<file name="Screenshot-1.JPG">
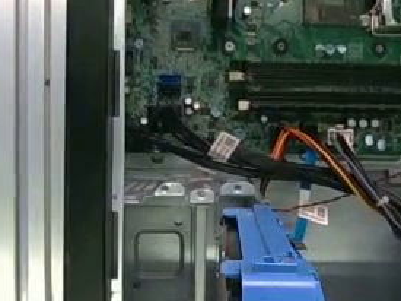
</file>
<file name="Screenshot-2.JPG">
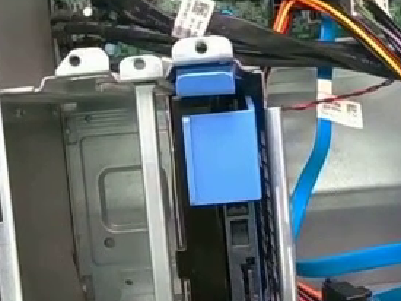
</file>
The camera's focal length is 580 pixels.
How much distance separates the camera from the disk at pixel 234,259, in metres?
0.175 metres
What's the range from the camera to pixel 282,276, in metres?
0.180 metres
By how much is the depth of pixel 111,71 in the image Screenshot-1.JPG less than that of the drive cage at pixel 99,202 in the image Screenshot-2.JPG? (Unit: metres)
0.050 metres
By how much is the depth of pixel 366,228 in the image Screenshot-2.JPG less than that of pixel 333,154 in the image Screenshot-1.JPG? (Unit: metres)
0.071 metres
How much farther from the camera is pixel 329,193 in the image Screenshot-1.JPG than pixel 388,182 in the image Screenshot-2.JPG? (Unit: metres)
0.066 metres
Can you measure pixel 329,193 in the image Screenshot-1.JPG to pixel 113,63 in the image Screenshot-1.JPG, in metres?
0.187 metres
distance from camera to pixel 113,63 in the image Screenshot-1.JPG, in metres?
0.275 metres
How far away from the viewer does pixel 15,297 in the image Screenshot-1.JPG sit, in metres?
0.446 metres
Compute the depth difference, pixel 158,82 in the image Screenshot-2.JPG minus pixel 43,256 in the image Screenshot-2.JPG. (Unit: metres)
-0.084 metres
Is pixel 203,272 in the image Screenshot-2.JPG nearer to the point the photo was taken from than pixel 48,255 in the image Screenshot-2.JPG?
yes
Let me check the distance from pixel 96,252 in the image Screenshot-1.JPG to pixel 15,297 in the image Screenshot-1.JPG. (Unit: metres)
0.207 metres
